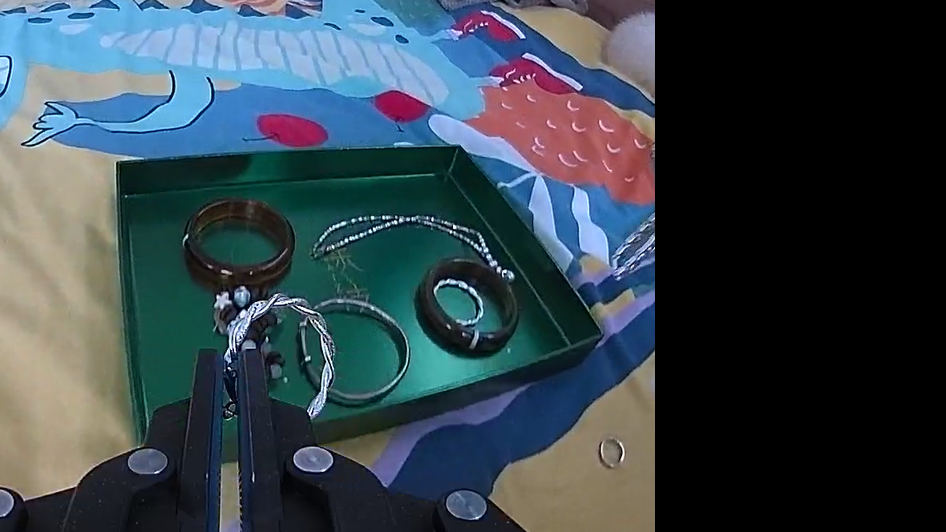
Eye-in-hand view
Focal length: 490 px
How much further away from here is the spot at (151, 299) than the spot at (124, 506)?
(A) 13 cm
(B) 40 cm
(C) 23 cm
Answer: (C)
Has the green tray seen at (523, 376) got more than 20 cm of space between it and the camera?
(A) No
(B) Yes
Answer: (B)
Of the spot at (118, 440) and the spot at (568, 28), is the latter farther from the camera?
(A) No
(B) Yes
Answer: (B)
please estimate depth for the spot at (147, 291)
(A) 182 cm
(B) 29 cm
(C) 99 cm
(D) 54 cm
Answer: (B)
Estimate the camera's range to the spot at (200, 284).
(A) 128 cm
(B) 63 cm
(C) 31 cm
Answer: (C)
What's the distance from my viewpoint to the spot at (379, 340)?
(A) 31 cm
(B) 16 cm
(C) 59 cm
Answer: (A)
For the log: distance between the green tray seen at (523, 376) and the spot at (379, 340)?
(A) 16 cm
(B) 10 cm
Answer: (B)
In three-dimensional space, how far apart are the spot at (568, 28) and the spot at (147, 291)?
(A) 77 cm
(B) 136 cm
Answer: (A)
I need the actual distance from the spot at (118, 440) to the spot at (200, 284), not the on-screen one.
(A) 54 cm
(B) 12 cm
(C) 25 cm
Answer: (B)
